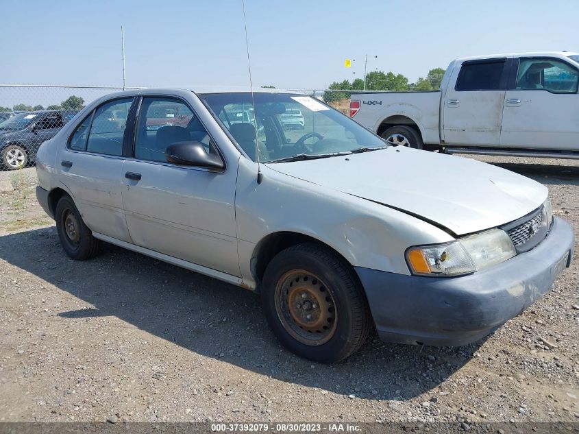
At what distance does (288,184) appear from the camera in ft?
10.2

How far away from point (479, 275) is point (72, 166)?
383 centimetres

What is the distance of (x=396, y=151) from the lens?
4.14 metres

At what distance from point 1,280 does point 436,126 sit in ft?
24.7

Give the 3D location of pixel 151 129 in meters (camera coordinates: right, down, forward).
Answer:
(-1.14, -0.72, 4.15)

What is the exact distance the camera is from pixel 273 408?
272cm

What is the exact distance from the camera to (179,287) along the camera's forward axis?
4.43 m

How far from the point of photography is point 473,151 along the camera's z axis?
30.1 feet

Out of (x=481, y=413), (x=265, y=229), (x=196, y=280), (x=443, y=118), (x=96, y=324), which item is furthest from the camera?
(x=443, y=118)

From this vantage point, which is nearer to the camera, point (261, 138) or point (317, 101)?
point (261, 138)

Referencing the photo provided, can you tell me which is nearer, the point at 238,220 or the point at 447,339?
the point at 447,339

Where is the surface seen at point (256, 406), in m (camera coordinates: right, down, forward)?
(-0.18, 1.03, 2.74)

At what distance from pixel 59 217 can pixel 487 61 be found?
24.3 ft

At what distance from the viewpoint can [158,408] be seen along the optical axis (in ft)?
9.02

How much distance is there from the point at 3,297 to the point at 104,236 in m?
0.97

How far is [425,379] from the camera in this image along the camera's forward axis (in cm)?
294

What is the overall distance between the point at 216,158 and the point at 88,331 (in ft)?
5.16

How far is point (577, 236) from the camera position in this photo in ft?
17.1

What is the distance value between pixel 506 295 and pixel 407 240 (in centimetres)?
58

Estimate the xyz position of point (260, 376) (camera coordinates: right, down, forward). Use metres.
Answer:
(-0.17, 0.96, 3.03)

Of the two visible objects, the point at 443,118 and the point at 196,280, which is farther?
the point at 443,118

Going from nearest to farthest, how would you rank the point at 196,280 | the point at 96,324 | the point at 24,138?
the point at 96,324, the point at 196,280, the point at 24,138

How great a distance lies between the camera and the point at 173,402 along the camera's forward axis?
2.81 m
